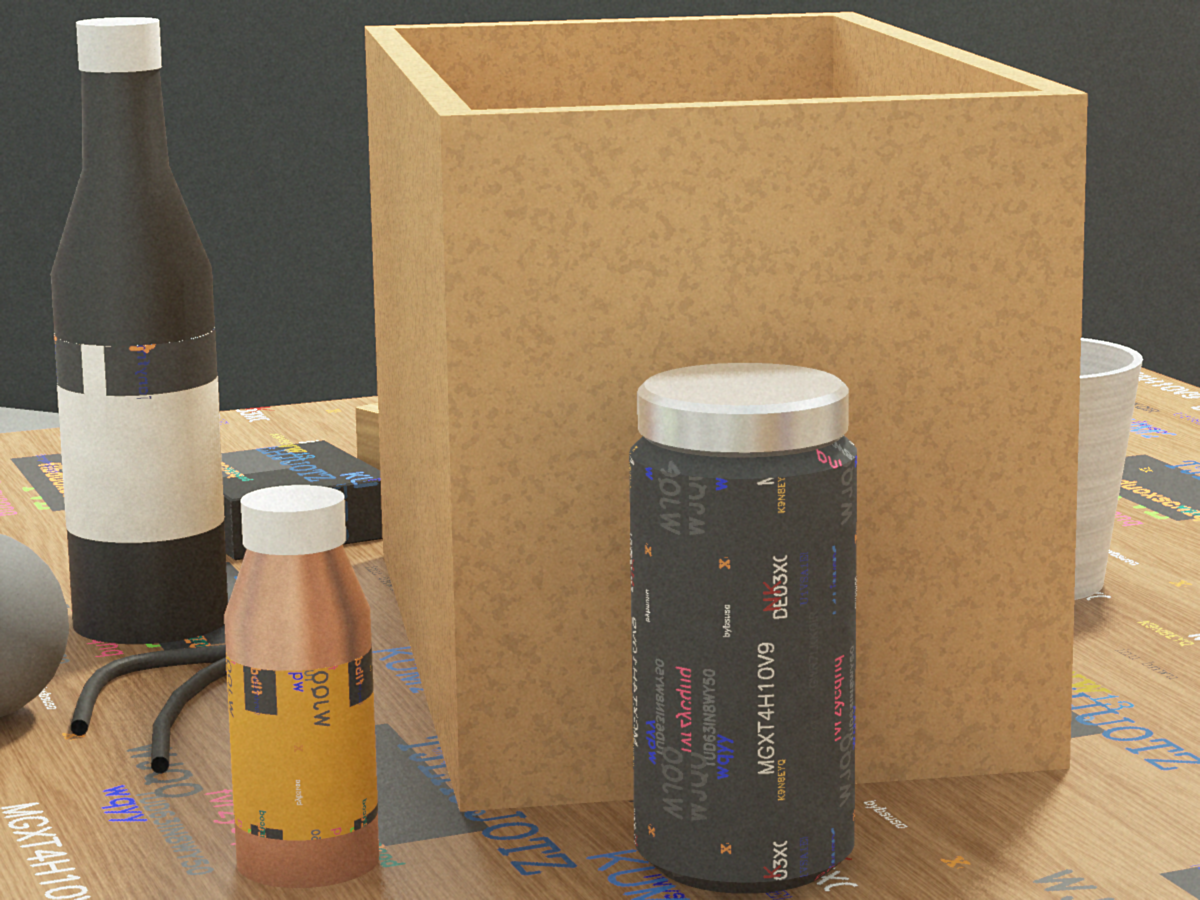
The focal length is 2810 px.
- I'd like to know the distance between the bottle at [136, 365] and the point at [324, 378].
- 389.5 centimeters
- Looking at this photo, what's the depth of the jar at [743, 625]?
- 79.5 centimeters
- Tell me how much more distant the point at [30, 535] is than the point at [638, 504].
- 40.9 centimeters
